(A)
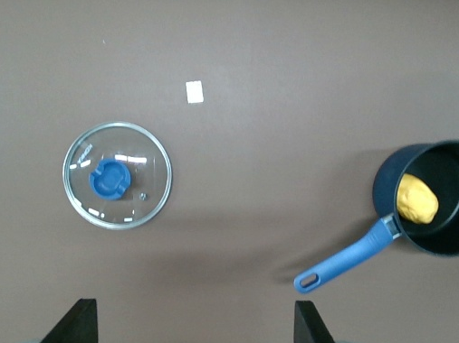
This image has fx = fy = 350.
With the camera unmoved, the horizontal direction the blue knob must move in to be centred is right.
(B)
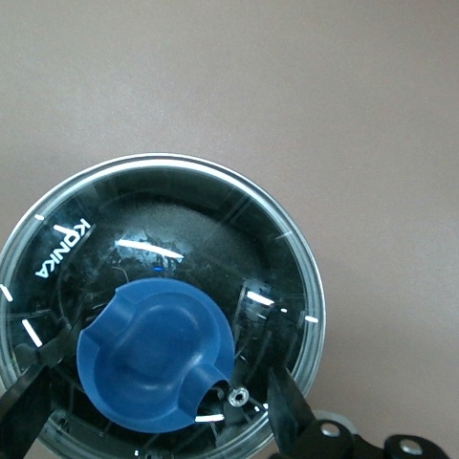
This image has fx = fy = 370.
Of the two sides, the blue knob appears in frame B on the left.
